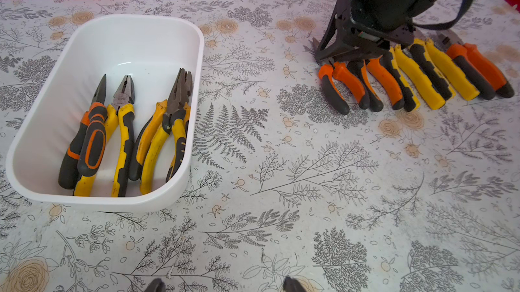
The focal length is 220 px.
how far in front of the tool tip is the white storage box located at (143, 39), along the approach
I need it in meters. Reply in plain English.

Measured along the approach axis, the fingertips are short of the white storage box located at (143, 39) by 0.275 meters.

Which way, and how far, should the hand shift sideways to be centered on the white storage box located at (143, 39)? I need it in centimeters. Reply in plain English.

Lining my fingers up with the white storage box located at (143, 39) takes a sideways move of 12.0 centimeters left.

